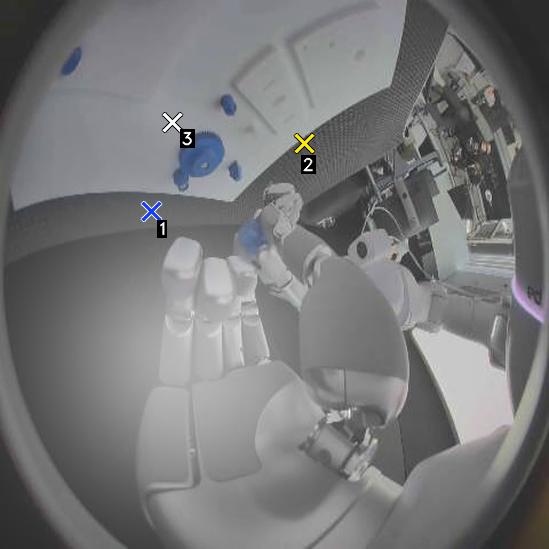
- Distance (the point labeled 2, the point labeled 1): 12 inches
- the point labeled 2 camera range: 10 inches
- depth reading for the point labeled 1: 8 inches
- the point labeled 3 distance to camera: 4 inches
